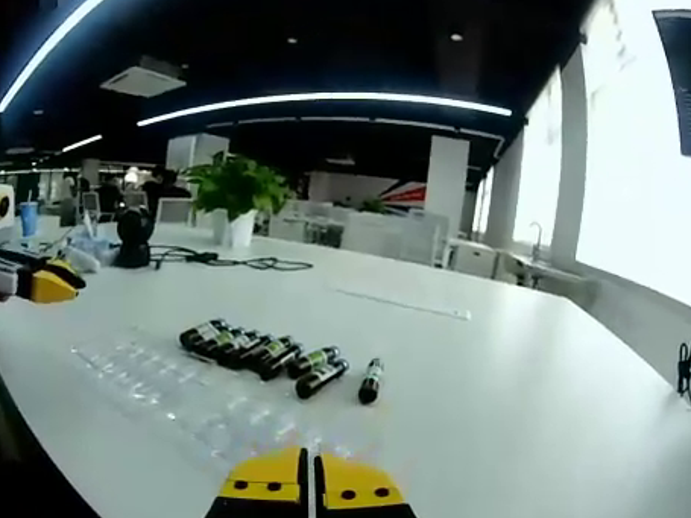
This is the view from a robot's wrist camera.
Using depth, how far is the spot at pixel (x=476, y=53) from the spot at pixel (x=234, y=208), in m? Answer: 3.25m
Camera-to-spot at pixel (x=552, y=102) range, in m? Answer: 2.68m
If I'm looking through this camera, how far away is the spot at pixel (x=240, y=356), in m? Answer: 0.30m
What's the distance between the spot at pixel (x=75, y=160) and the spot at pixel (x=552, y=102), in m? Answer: 7.72m
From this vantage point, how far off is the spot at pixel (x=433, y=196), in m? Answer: 5.44m
